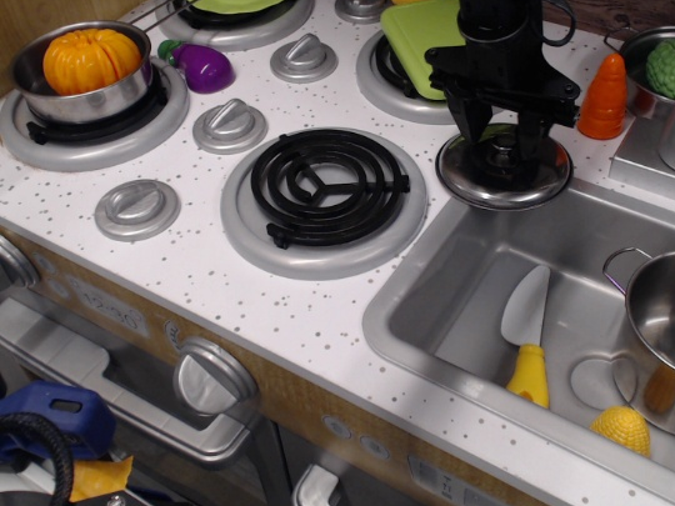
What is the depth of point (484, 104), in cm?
51.3
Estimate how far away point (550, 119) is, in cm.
46.8
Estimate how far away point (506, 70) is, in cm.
44.4
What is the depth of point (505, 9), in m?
0.408
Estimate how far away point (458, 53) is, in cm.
48.1
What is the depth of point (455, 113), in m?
0.500
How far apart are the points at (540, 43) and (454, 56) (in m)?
0.054
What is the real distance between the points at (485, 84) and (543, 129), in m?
0.045
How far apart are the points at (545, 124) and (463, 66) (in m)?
0.062
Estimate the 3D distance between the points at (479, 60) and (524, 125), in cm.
5.2
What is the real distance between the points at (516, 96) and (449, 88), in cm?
4.3
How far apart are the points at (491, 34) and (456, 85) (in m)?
0.069
